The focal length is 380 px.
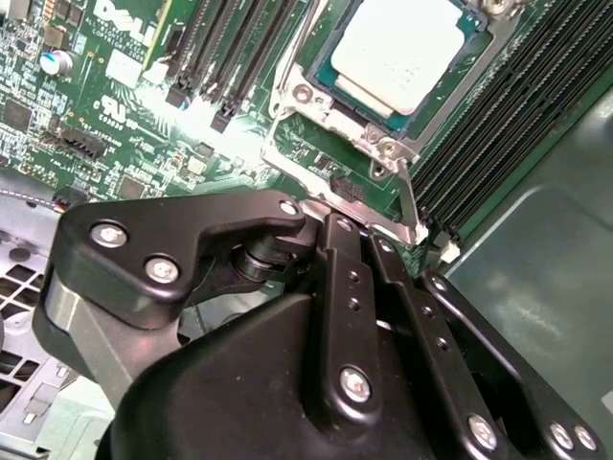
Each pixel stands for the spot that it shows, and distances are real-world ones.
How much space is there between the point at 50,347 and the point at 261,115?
0.406ft

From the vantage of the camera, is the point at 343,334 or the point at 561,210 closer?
the point at 343,334

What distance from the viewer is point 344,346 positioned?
0.238ft

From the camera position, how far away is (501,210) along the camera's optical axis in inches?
7.39

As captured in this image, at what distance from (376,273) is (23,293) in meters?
0.200

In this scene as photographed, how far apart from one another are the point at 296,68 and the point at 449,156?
0.081 meters

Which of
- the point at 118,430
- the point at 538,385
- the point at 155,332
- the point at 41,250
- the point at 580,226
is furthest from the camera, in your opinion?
the point at 41,250

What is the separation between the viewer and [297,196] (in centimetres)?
19.2

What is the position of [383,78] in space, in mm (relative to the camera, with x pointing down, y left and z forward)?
(-62, -33, 157)

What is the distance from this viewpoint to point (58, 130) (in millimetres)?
176

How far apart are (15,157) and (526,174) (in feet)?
0.814

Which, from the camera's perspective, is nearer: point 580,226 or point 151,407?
point 151,407

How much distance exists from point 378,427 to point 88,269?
6.0 centimetres

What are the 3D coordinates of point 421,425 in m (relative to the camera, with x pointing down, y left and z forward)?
(0.039, -0.023, 0.073)

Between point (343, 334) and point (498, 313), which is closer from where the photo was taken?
point (343, 334)

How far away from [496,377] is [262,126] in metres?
0.134

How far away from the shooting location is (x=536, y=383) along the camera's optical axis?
96mm

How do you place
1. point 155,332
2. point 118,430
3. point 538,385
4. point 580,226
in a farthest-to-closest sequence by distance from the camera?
point 580,226 > point 538,385 > point 155,332 > point 118,430

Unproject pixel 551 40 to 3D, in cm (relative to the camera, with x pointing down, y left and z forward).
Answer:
(-7.7, -10.2, 15.5)

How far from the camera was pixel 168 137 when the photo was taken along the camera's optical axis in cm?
17.8

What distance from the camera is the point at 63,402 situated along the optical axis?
0.483ft

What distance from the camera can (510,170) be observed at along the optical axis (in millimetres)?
178

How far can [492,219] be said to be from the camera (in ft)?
0.622
